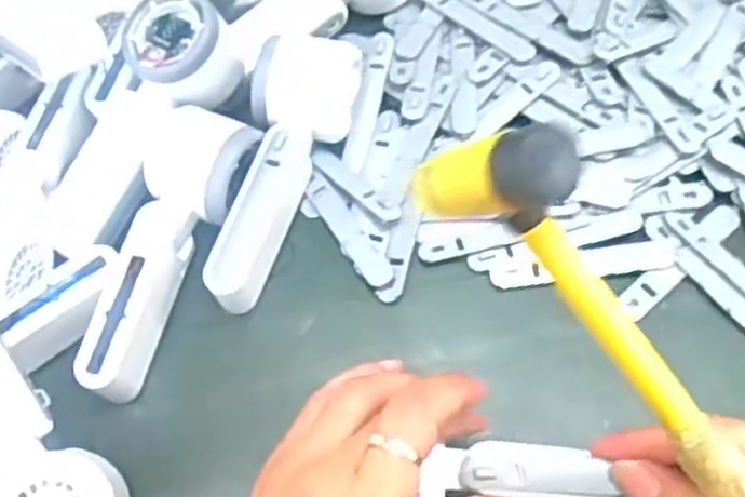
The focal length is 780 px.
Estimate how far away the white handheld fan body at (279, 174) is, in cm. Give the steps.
Edges: (314, 37), (242, 314)
Actual size ~ 16.5 cm
Apparent size = sqrt((314 - 242)**2 + (314 - 37)**2) = 286 px
Depth = focal length * actual size / apparent size = 780 * 16.5 / 286 = 45.0 cm
